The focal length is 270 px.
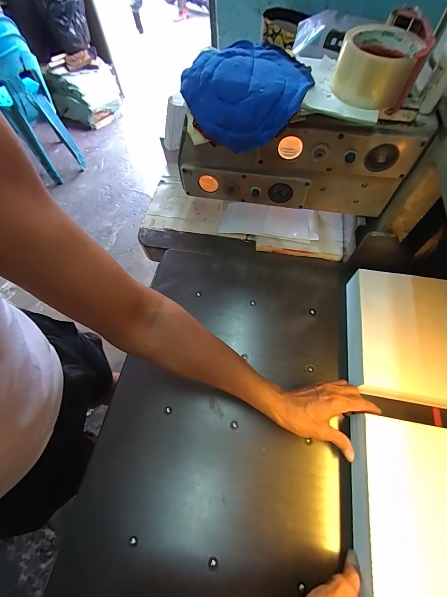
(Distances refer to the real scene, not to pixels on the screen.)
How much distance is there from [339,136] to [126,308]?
1.229 feet

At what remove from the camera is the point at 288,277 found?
0.56 meters

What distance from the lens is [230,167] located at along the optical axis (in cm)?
47.1

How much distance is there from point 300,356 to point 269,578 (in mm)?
311

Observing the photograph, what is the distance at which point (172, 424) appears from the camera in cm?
44.6

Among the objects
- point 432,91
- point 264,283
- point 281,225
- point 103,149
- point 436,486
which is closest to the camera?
point 432,91

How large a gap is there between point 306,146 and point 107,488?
598mm

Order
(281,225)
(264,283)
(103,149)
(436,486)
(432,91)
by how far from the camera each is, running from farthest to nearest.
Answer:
(103,149)
(281,225)
(264,283)
(436,486)
(432,91)

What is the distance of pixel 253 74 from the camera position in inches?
13.84

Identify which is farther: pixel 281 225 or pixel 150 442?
pixel 281 225

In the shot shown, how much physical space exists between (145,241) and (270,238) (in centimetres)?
29.6

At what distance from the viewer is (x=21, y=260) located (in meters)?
0.20

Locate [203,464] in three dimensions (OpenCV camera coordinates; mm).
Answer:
(-31, 262, 419)

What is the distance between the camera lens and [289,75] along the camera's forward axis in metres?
0.35

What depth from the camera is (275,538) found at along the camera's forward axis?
14.67 inches

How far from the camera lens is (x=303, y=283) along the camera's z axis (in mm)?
558

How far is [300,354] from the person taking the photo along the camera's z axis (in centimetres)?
49.7

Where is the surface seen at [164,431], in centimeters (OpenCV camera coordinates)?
(-9.8, 22.1, 44.1)

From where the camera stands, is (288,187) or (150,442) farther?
(288,187)

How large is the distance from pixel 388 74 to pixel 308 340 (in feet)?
1.30

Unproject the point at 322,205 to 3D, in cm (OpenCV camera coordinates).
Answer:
(18.9, -17.8, 50.8)

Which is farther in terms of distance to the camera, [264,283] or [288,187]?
[264,283]

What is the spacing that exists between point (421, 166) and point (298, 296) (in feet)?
0.93
